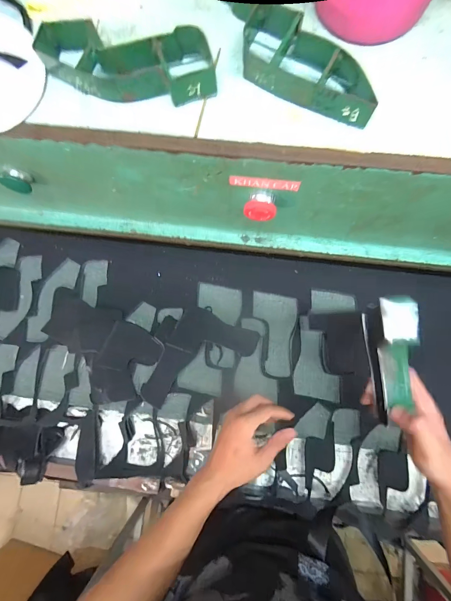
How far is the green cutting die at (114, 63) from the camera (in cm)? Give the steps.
Edges: (37, 54), (215, 65)
True size ≈ 17.7 cm
Apparent size = √((215 − 37)² + (65 − 54)²) = 178 px
Focal length ≈ 290 px
Distance = focal length × true size ÷ apparent size = 290 × 17.7 ÷ 178 = 28.8 cm
